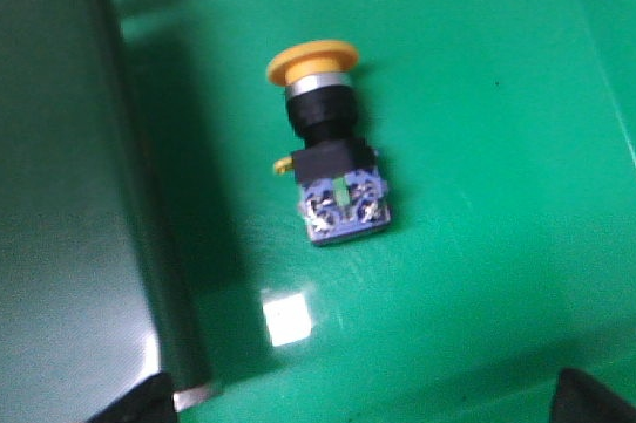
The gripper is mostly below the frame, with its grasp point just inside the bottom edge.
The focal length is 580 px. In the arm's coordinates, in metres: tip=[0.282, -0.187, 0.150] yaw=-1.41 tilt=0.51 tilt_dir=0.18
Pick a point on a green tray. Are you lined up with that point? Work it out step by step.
Green tray: pixel (562, 165)
Going straight down, the gripper lands at: (380, 377)
Error right in the picture ≈ 0.083 m
Error up in the picture ≈ 0.093 m
Picture right, in the arm's axes = (cos(yaw), sin(yaw)) = (cos(-1.41), sin(-1.41)) = (0.160, -0.987)
Picture up, in the arm's axes = (-sin(yaw), cos(yaw)) = (0.987, 0.160)
Move = error right × picture right + error up × picture up = 0.083 × (0.160, -0.987) + 0.093 × (0.987, 0.160) = (0.105, -0.067) m
Goal = tip + move = (0.282, -0.187) + (0.105, -0.067) = (0.387, -0.254) m
Distance to move = √(0.105² + (-0.067)²) = 0.125 m
Lined up (within 0.02 m)? 0.125 ≥ 0.02, so no
